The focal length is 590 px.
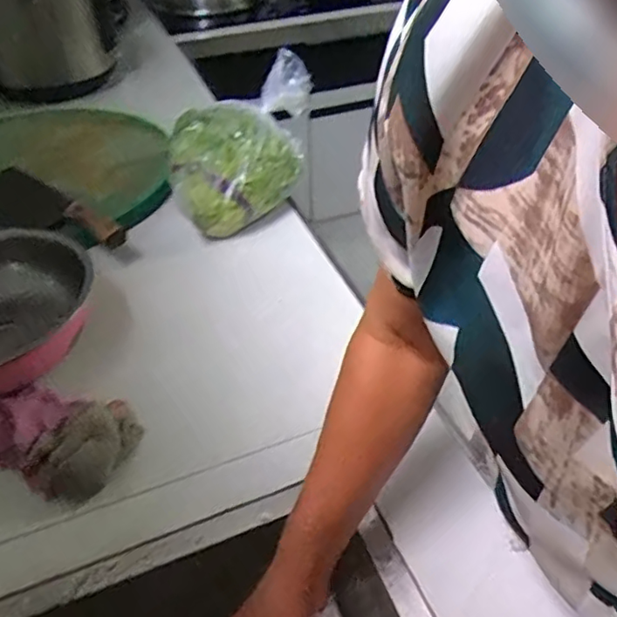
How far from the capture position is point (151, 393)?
0.627 metres

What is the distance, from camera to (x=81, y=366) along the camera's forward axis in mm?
641

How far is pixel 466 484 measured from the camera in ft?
1.812

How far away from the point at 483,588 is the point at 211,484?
0.260m

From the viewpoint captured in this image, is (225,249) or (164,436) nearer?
(164,436)

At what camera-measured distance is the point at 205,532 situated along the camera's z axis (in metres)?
0.532

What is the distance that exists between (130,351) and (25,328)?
0.151 m

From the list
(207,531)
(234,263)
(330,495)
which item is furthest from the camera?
(234,263)

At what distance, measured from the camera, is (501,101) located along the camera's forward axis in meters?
0.239

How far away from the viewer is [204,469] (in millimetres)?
580

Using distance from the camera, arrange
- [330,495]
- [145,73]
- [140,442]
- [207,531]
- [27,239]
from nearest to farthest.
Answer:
[330,495] < [207,531] < [140,442] < [27,239] < [145,73]

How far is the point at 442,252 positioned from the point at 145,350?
44.7 centimetres

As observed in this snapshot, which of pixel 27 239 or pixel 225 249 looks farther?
pixel 225 249

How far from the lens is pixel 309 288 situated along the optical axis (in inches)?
30.36

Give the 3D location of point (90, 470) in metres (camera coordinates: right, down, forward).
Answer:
(-0.205, 0.153, 0.557)

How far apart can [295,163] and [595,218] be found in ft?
2.379

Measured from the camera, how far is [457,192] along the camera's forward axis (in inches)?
10.49

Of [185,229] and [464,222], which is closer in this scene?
[464,222]

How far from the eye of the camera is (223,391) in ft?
2.143

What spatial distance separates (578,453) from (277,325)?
485 mm

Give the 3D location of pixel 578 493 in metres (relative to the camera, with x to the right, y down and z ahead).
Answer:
(0.135, 0.093, 0.292)

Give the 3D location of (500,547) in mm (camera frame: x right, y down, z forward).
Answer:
(166, 207, 507)

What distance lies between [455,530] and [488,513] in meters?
0.035
